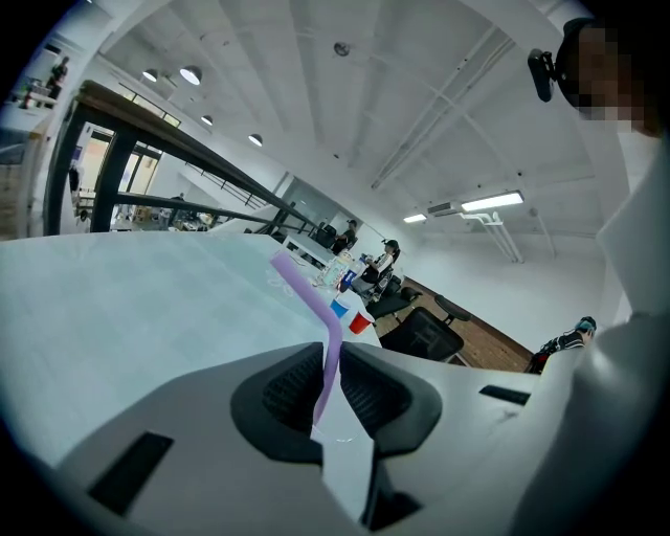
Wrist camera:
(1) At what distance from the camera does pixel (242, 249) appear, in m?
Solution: Roughly 0.605 meters from the viewpoint.
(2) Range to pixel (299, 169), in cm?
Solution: Its depth is about 526.5 centimeters.
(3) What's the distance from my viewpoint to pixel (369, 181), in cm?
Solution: It's about 552.3 centimeters away.
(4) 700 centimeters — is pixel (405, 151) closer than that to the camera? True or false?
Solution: True
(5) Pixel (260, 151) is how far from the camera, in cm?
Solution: Around 489.8 centimeters.
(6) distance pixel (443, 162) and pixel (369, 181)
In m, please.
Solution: approx 3.241 meters
